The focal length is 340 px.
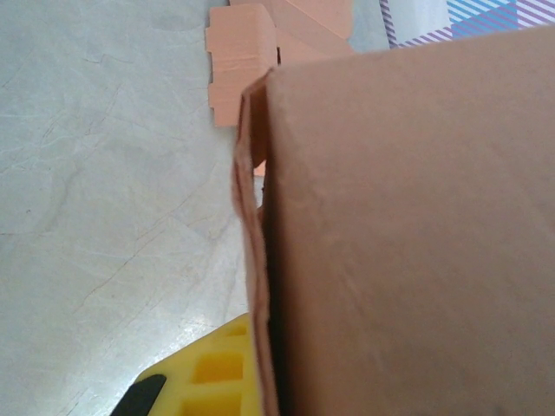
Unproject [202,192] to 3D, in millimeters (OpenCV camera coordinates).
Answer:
(-54, -13, 265)

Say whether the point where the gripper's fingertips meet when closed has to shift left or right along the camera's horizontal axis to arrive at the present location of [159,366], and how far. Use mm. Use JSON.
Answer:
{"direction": "left", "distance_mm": 23}

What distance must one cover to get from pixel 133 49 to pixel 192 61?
0.155 ft

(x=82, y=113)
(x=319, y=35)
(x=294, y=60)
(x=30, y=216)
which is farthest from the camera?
(x=319, y=35)

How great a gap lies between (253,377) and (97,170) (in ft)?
0.62

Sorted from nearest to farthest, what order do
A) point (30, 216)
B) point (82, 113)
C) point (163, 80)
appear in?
1. point (30, 216)
2. point (82, 113)
3. point (163, 80)

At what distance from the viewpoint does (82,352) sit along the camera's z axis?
19.7 centimetres

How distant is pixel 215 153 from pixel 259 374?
9.13 inches

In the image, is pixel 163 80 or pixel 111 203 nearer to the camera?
pixel 111 203

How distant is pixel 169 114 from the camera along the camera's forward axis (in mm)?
246

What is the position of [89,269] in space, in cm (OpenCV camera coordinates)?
(-10.9, 3.6, 20.2)

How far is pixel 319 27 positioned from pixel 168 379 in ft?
1.31

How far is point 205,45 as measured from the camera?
0.27 metres

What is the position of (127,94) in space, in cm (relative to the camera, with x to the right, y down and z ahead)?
(-9.6, -7.6, 22.4)

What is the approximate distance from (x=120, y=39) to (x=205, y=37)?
2.93 inches

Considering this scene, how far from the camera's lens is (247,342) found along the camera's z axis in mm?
74

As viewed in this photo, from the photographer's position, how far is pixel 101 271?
0.21 meters

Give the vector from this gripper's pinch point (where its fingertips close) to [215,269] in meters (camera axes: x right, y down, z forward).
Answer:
(-0.046, 0.013, 0.179)

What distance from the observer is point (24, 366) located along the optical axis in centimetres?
17.6

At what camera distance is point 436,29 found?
56.9 cm

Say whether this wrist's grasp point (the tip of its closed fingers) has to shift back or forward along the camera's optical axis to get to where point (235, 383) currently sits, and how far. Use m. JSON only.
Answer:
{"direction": "back", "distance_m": 0.032}

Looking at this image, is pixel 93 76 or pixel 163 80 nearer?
pixel 93 76

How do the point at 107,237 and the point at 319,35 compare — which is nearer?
the point at 107,237

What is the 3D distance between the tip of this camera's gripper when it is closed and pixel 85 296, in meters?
0.15

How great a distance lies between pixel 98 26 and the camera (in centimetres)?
21.2

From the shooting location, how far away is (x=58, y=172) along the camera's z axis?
0.629 ft

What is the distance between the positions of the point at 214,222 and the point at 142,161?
7.3cm
